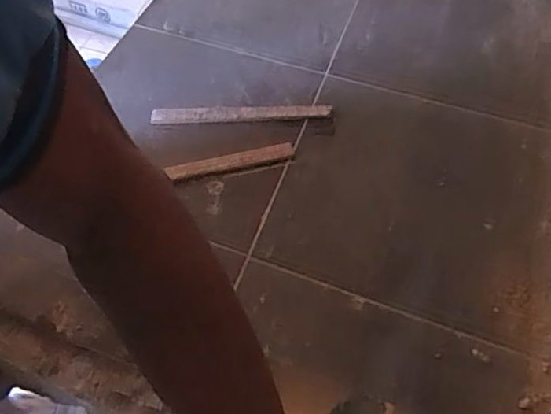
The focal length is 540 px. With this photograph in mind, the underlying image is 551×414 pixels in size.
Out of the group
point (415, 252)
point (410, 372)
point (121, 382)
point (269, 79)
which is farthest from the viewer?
point (269, 79)

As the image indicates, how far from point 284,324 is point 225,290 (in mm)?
239

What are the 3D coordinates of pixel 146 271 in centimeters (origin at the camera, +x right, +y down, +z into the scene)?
(-6.7, 3.2, 27.5)

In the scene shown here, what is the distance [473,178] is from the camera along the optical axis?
2.098 feet

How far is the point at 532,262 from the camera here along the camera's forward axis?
1.922ft

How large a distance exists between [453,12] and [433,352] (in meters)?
0.530

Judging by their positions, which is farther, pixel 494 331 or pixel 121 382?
pixel 494 331

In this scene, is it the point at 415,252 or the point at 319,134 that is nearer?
the point at 415,252

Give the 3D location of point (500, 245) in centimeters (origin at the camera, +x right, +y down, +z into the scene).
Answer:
(23.3, 3.8, 59.7)

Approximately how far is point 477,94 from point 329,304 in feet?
1.204

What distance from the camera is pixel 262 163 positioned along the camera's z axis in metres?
0.627

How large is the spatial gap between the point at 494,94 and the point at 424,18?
0.548ft

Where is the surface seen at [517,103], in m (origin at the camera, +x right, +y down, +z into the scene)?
(0.307, -0.135, 0.712)

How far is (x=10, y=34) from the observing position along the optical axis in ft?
0.595

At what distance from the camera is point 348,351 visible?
1.682 feet

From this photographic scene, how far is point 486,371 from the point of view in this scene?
51.6cm

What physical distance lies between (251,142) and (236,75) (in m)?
0.132

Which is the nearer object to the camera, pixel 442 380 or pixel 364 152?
pixel 442 380

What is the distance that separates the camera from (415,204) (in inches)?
24.27

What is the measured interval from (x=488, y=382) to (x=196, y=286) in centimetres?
33.6

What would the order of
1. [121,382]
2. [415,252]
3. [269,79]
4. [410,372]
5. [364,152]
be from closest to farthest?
[121,382] < [410,372] < [415,252] < [364,152] < [269,79]

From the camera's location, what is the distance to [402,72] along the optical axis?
2.427 feet

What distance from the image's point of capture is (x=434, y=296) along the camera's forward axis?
0.556 meters
